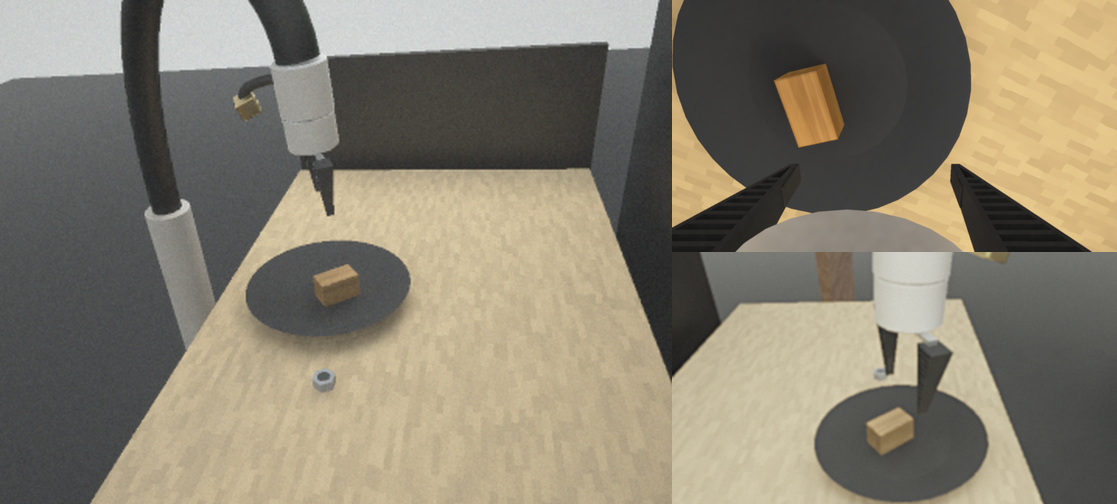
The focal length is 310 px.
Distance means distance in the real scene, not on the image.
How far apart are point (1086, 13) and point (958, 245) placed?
0.854 ft

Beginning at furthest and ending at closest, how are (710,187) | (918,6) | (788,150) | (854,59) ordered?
(710,187), (788,150), (854,59), (918,6)

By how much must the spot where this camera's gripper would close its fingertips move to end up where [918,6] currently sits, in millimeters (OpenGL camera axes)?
(29, 119, -78)

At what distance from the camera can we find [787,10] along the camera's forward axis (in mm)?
254

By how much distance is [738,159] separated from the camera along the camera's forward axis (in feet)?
0.940

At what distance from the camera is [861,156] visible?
0.984 ft

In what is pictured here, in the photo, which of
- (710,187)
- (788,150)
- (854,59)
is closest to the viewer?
(854,59)

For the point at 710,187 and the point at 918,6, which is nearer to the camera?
the point at 918,6

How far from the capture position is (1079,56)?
271 mm

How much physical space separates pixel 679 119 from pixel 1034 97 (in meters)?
0.334

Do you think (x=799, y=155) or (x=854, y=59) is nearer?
(x=854, y=59)

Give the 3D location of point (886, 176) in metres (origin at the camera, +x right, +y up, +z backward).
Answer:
(-0.007, -0.049, -0.296)

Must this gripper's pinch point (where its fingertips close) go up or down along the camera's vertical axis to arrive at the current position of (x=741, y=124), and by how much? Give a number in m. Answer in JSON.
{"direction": "up", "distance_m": 0.026}

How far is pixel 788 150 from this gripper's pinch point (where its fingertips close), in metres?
0.162

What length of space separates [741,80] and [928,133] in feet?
0.570

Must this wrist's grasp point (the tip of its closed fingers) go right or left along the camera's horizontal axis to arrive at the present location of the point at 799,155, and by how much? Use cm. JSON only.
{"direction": "left", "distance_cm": 8.3}

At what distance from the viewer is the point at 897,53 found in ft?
0.874

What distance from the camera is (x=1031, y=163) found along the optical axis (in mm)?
307

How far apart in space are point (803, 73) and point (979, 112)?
0.161 metres

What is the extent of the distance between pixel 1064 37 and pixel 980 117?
3.85 inches

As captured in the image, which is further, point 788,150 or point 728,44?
point 788,150

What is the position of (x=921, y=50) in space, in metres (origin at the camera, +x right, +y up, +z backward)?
(0.023, 0.064, -0.260)

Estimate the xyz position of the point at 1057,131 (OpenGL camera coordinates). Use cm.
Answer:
(15.7, -0.5, -29.6)

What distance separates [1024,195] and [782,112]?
0.257 meters

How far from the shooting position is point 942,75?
26.2 centimetres

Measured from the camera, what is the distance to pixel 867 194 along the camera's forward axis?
11.78 inches

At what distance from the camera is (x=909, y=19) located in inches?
9.85
